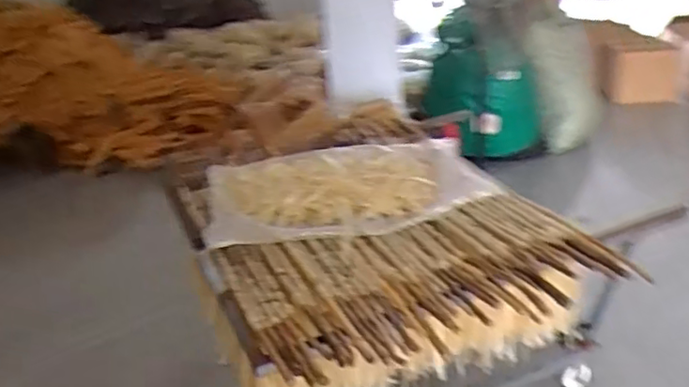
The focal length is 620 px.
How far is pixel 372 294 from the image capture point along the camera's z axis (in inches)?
52.83

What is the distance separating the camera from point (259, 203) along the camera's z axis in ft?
5.733

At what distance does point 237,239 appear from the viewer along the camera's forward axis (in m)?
1.613

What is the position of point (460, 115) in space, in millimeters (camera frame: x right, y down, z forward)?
(428, -289, 2285)

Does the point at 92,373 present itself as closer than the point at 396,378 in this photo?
No

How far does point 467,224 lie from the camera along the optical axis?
1587 millimetres

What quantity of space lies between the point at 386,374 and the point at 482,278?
326mm

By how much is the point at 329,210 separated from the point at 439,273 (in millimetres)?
378

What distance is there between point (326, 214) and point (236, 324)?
42.0 centimetres

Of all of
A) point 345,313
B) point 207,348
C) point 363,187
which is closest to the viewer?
point 345,313

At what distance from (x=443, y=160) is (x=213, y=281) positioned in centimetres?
77.1

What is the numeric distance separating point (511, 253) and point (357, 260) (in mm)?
374

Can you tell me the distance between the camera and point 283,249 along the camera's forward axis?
61.80 inches

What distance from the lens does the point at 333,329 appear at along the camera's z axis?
1264 millimetres

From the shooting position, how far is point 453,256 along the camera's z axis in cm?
148.6

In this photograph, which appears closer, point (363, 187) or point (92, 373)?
point (363, 187)

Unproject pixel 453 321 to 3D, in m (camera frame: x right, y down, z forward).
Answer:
(0.214, 0.251, 1.211)

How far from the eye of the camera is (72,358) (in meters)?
2.275

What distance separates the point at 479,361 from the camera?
152.2cm

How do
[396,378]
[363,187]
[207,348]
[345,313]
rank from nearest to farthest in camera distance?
[345,313] → [396,378] → [363,187] → [207,348]

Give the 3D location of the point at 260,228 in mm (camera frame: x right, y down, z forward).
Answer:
(-221, 93, 1627)

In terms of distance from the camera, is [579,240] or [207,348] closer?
[579,240]

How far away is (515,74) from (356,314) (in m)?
1.732
